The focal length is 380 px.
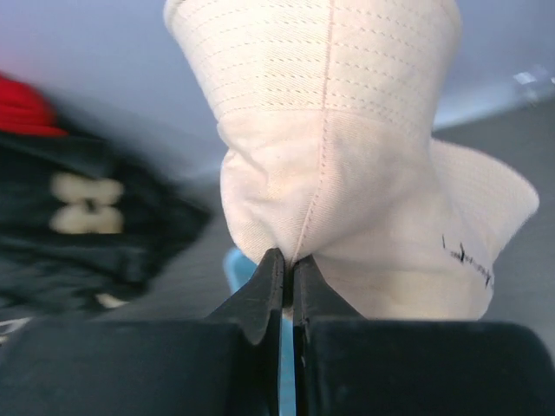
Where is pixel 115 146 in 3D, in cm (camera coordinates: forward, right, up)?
(55.4, -23.4, 8.8)

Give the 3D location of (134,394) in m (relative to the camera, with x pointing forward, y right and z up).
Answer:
(0.031, -0.012, -0.015)

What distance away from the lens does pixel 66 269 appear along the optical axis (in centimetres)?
47.8

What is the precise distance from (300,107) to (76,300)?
1.734 ft

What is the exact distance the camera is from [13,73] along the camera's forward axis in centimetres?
42.2

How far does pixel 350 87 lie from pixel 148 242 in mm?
462

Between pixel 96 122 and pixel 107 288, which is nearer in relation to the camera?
pixel 96 122

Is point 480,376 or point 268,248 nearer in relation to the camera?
point 480,376

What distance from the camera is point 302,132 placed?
133mm

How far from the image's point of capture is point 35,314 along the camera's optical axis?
52.6cm

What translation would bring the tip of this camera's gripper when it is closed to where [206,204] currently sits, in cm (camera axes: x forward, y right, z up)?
(45.8, -11.6, 2.6)

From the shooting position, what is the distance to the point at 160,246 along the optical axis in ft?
1.835

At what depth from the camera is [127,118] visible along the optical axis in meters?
0.500

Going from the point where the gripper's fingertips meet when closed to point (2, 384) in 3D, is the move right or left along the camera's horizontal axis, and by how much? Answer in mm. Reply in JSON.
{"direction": "left", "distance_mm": 27}

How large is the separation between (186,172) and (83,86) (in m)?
0.210

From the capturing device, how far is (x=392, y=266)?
5.42 inches

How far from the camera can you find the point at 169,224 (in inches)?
22.60

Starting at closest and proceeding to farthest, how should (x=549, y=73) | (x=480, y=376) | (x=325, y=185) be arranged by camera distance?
1. (x=480, y=376)
2. (x=325, y=185)
3. (x=549, y=73)

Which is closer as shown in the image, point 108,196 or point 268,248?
point 268,248

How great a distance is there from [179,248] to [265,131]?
47.5 centimetres

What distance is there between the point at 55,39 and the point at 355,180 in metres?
0.392

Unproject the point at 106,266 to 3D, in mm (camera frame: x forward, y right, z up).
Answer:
(523, -234, -81)

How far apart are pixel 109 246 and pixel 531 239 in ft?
1.693

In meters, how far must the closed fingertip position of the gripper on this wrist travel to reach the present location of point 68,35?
0.369

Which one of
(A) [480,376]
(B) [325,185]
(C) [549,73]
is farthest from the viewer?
(C) [549,73]

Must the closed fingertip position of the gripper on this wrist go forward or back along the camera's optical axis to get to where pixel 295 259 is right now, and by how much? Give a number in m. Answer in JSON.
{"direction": "back", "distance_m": 0.022}

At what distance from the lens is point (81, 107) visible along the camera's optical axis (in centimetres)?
47.5
